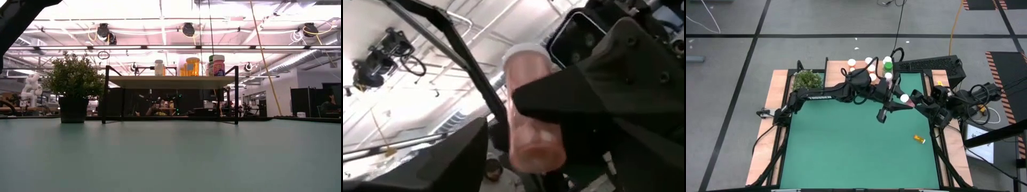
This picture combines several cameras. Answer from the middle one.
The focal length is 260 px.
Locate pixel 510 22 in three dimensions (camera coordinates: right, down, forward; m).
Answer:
(-0.043, -1.003, 3.534)

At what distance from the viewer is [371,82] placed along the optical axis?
272.7 cm

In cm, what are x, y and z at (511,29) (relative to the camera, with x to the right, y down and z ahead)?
(-2.1, -94.1, 368.7)

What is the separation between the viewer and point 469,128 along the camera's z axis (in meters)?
0.093

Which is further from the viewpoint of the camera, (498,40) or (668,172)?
(498,40)

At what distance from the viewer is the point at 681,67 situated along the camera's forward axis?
125mm

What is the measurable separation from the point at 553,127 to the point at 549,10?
12.636 feet

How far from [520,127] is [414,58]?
2.966 metres

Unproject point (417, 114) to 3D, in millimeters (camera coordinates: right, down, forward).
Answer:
(-1486, 279, 4140)

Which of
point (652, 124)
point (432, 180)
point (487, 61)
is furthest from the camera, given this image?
point (487, 61)

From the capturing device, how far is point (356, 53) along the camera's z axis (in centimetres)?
252.7

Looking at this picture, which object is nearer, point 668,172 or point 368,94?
point 668,172

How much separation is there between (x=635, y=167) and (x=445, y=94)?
4.208m

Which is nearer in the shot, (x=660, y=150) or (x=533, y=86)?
(x=660, y=150)

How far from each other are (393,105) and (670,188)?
3.919 metres

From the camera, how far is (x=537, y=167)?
0.367 feet

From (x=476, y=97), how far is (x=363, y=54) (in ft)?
6.871

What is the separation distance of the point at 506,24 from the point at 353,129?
2.441m

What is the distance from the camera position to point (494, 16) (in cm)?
327.5

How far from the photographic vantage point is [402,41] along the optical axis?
99.25 inches

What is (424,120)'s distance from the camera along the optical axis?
4.428 metres

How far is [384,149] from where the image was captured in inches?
151.87

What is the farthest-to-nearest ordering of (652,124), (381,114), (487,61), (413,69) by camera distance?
(487,61), (381,114), (413,69), (652,124)
